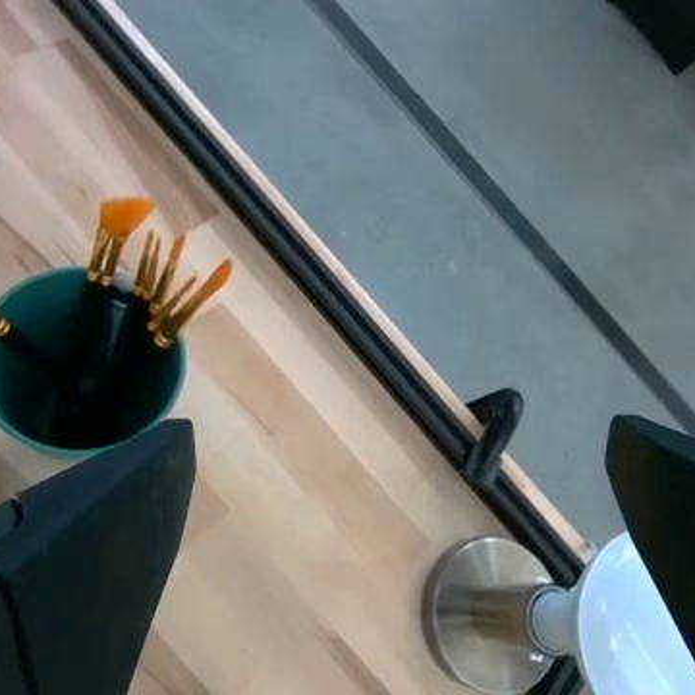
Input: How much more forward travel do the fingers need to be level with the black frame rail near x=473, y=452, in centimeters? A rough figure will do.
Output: 30
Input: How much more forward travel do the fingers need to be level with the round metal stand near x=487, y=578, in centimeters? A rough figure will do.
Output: 25
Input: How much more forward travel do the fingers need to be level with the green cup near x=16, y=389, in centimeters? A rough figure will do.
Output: 17
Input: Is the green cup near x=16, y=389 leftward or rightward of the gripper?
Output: left
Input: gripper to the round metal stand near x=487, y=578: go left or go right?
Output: right
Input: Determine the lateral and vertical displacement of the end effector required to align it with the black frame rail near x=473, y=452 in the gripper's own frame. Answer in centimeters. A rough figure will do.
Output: 7 right; 18 down
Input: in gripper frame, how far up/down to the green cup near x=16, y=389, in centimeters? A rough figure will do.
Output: 7 down
